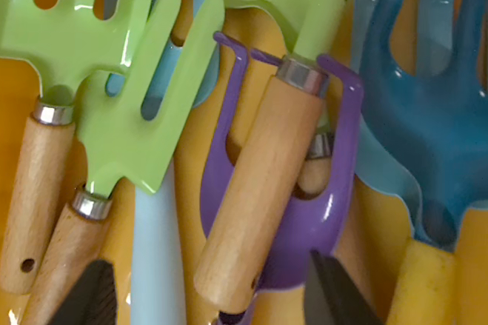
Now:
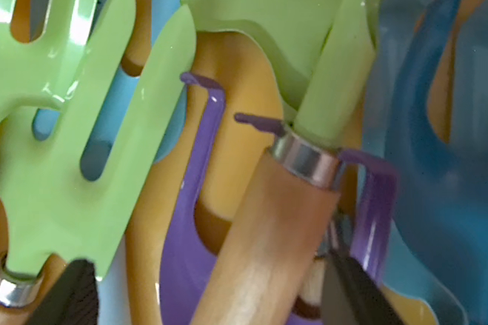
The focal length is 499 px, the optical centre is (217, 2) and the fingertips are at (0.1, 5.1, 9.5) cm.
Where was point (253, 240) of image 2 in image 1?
[262, 131]
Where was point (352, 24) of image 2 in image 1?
out of view
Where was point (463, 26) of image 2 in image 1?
out of view
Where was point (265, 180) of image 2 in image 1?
[271, 94]
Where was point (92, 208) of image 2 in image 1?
[148, 141]
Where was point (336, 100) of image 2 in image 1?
[320, 32]
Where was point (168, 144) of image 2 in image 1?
[205, 91]
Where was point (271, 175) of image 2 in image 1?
[275, 89]
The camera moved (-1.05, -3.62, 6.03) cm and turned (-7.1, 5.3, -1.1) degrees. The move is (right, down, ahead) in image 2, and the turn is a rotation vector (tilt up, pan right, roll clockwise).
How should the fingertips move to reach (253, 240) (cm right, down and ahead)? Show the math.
Match in image 1: (262, 131)
Lens distortion: small
Corrected for the turn = (262, 131) rotated by (7.1, -5.3, 1.1) degrees = (213, 67)
Parallax in y = 67 - 240 = -173 px
Pixels from centre = 67 - 2 = 65 px
Depth = (focal length · move down - pixels from centre · move ahead) / parallax = (499 · (-3.62) - 65 · 6.03) / (-173) = (-1806.38 - 391.95) / (-173) = -2198.33 / (-173) = 12.7 cm
Right of the camera ≈ 0.9 cm
Down from the camera ≈ 5.7 cm
From the fingertips = (right, down, depth) - fingertips = (0.9, 5.7, 12.7) - (0.1, 5.1, 9.5) = (0.8, 0.6, 3.2) cm
Between the fingers? no
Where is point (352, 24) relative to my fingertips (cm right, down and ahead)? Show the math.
Match in image 1: out of view, so can't triangulate
Depth by eye ≈ 13.4 cm
Right of the camera = (x - centre x) · depth / focal length = (352 - 217) · 13.4 / 499 = 3.6 cm
Down from the camera = (y - centre y) · depth / focal length = (24 - 2) · 13.4 / 499 = 0.6 cm
From the fingertips = (right, down, depth) - fingertips = (3.6, 0.6, 13.4) - (0.1, 5.1, 9.5) = (3.5, -4.5, 3.9) cm
Between the fingers? no
